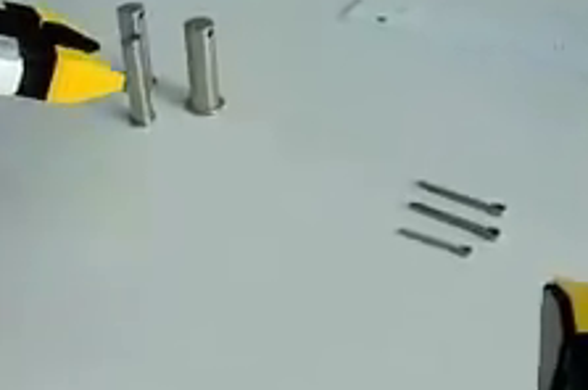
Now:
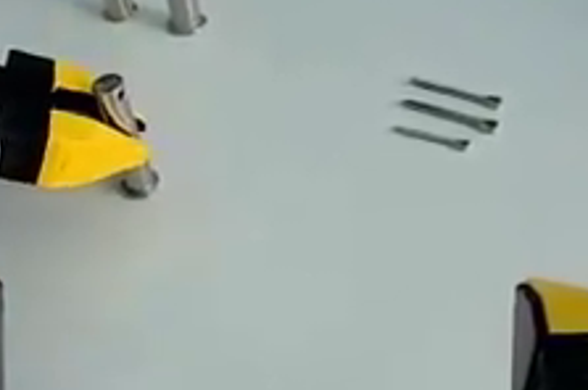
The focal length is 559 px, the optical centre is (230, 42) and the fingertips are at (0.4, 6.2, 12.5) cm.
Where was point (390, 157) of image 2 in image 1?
[395, 259]
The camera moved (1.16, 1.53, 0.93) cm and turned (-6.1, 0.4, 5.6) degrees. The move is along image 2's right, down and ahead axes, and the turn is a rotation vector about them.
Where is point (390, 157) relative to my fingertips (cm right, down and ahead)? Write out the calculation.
Match in image 1: (395, 259)
Lens distortion: too large to triangulate
Estimated depth ~ 25.4 cm
Right of the camera ~ 7.6 cm
Down from the camera ~ 5.5 cm
Offset = (right, down, depth) - fingertips = (7.6, 5.5, 25.4) - (0.4, 6.2, 12.5) = (7.2, -0.7, 12.9) cm
Between the fingers? no
